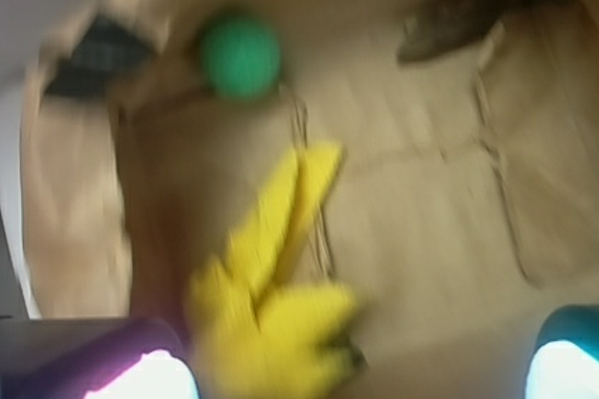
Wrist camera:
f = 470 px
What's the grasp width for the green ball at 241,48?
Close to 3.6 cm.
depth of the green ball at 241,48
Somewhere near 21.3 cm.
